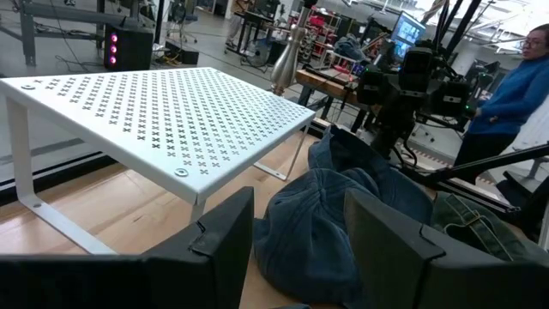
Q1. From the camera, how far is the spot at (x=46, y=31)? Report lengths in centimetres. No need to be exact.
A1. 285 cm

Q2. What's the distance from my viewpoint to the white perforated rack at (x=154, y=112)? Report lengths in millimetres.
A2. 280 mm

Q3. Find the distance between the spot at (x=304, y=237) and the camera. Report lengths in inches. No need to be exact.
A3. 12 in

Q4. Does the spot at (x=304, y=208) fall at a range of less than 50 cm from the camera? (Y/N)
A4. Y

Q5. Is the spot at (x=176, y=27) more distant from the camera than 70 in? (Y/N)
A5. Y

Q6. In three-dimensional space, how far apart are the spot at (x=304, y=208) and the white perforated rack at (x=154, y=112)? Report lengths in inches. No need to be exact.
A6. 8 in

